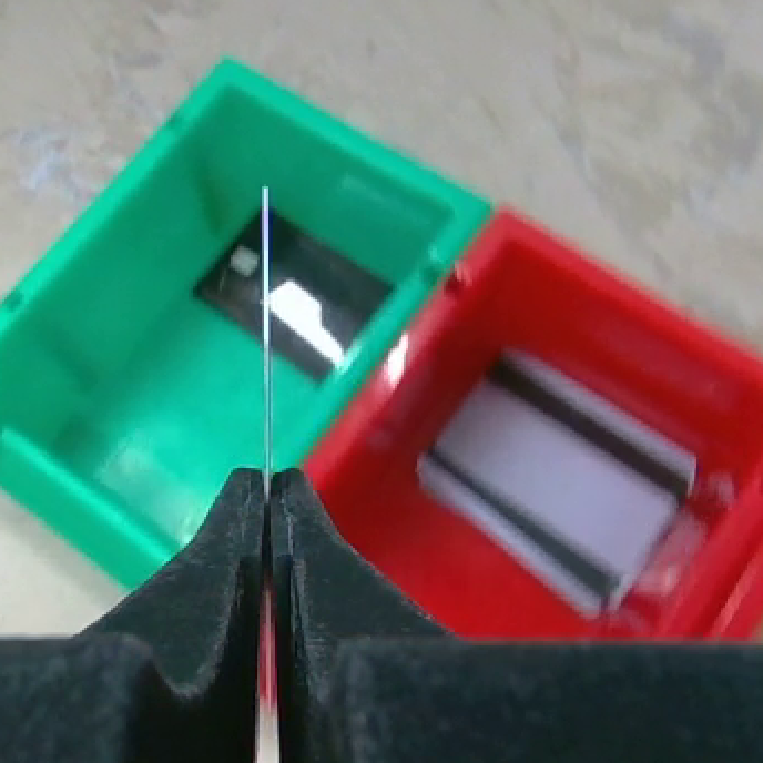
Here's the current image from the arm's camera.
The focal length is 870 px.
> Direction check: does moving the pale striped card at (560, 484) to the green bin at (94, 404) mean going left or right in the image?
Left.
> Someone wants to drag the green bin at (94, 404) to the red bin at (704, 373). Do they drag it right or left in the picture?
Right.
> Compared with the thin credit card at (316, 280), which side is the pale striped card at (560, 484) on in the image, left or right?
Right.
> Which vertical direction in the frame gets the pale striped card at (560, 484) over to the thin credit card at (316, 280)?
Up.
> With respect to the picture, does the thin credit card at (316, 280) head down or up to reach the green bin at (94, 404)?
Down.
